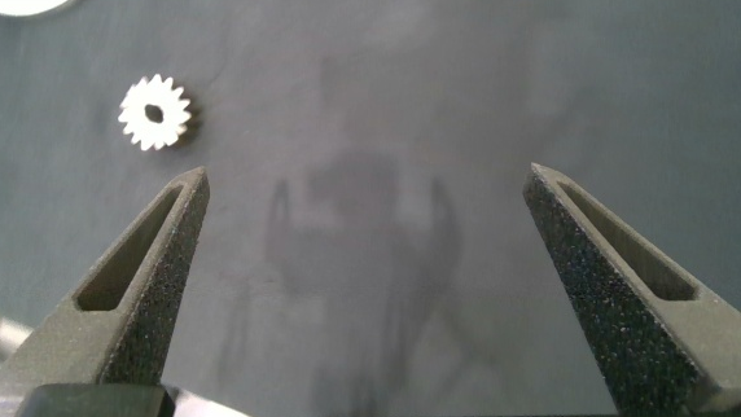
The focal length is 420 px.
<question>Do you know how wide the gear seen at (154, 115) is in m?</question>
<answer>0.043 metres</answer>
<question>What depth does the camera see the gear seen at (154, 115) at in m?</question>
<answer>0.267 metres</answer>
